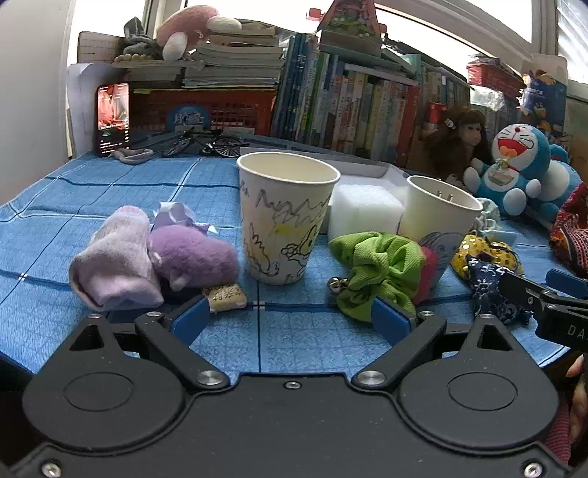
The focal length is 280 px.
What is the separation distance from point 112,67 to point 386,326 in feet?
2.27

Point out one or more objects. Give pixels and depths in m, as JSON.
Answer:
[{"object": "blue tablecloth", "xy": [110, 191], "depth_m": 0.317}, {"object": "green scrunchie", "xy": [378, 268], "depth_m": 0.183}]

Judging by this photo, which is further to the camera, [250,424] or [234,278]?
[234,278]

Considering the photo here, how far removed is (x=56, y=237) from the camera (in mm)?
207

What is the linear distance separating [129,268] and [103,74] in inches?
21.94

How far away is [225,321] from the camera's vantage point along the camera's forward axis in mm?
175

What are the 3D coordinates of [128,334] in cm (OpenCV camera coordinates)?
(-5.8, 3.6, 7.9)

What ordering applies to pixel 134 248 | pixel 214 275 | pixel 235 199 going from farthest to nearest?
pixel 235 199, pixel 214 275, pixel 134 248

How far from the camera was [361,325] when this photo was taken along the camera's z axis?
0.626 feet

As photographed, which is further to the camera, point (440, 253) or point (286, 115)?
point (286, 115)

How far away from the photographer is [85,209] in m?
0.26

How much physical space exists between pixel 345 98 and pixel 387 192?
1.506ft

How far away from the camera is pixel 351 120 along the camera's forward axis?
25.56 inches

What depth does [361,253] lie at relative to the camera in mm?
190

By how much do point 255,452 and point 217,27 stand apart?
661 millimetres

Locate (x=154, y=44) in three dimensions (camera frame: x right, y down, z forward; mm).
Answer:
(-326, -443, 474)

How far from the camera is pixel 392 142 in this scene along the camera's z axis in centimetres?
68.2

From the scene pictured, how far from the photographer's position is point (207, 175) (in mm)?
393
